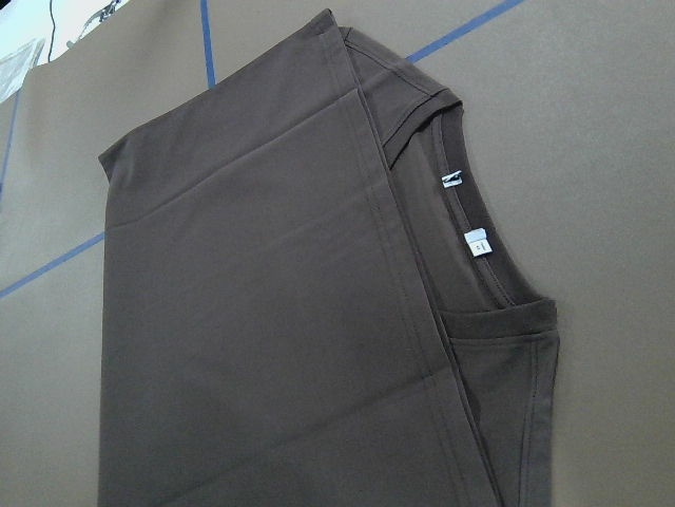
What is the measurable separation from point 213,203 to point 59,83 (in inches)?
18.12

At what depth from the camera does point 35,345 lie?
1.730ft

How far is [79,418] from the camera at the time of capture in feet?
1.484

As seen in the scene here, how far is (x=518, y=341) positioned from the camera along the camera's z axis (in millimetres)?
288

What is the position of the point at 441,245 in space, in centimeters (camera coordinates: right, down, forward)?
(7.1, -0.4, 33.6)

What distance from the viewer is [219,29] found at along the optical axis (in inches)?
22.74

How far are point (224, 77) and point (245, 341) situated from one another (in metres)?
0.306

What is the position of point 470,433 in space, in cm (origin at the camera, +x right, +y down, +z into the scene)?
(7.7, 10.6, 28.4)

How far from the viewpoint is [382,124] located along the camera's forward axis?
0.404 meters

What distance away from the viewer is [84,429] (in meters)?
0.443

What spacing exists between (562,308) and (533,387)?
1.93 inches

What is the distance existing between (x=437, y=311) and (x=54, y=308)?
1.426 feet

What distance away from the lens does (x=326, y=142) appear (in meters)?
0.426

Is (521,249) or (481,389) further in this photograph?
(521,249)

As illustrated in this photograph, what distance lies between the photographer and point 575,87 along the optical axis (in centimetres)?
33.2

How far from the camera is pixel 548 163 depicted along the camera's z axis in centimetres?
32.2

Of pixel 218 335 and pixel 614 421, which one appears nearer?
pixel 614 421

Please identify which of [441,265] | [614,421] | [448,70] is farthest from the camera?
[448,70]

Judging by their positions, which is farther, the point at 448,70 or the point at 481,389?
the point at 448,70

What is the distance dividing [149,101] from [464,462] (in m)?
0.533

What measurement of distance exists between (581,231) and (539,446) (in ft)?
0.420

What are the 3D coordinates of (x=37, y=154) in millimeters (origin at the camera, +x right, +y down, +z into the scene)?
(-430, -138, 694)

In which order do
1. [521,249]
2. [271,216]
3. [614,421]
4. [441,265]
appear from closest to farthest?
[614,421] → [521,249] → [441,265] → [271,216]
